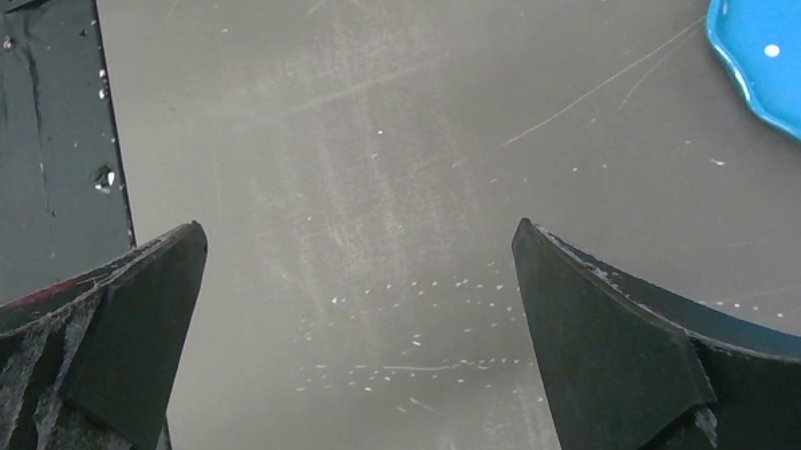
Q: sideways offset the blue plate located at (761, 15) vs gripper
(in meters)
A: right: 0.224
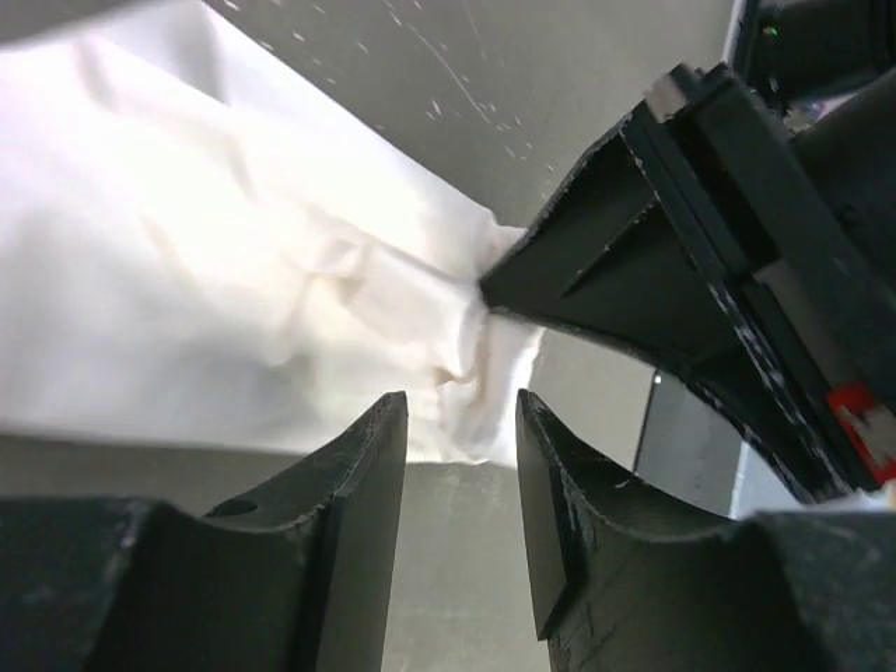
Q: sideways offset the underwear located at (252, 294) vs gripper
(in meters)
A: left: 0.057
